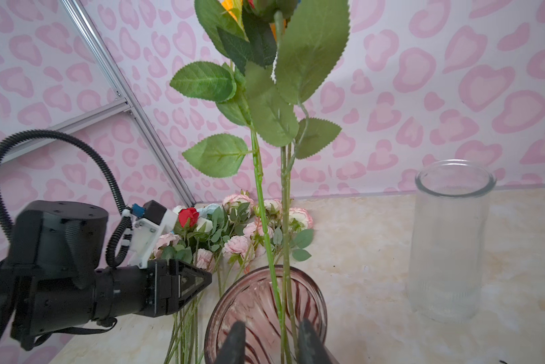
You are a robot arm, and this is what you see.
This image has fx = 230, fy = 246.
To bring the camera into contact with one of the pale pink flower at (x=300, y=214) or the vase at (x=246, y=304), which needs more travel?

The pale pink flower.

Treating the picture as a map oriented with south at the top, which is further south: the pale pink flower at (x=300, y=214) or the vase at (x=246, y=304)?

The pale pink flower.

A shout from the camera bounces off each object. Which of the vase at (x=246, y=304) or the pale pink flower at (x=300, y=214) sends its echo back slower?

The pale pink flower.

